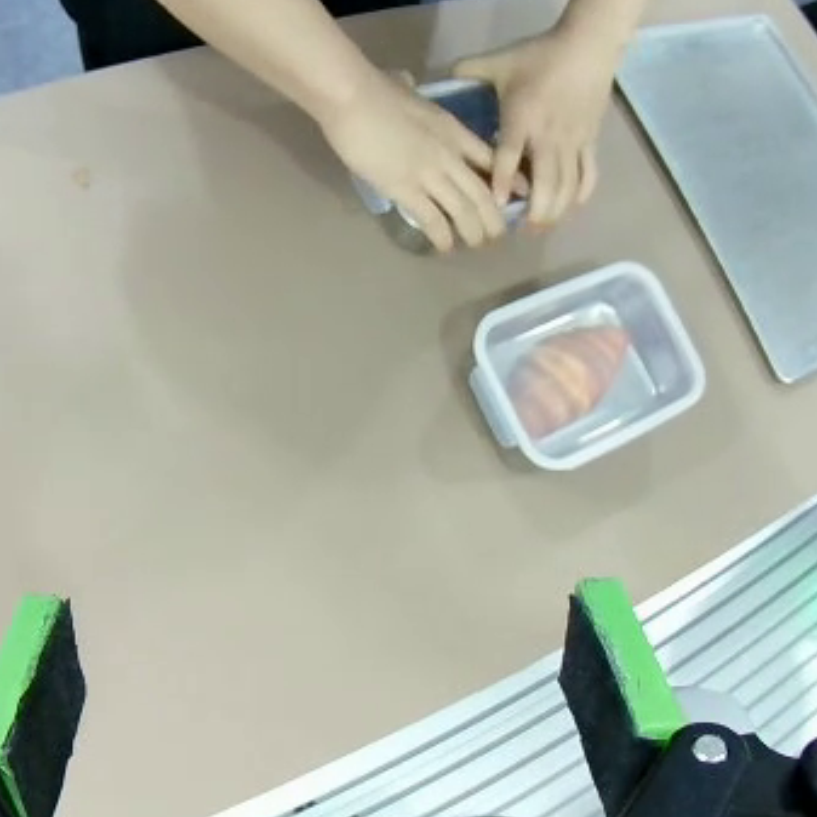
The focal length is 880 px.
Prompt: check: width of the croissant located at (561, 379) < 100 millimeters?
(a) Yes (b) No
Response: a

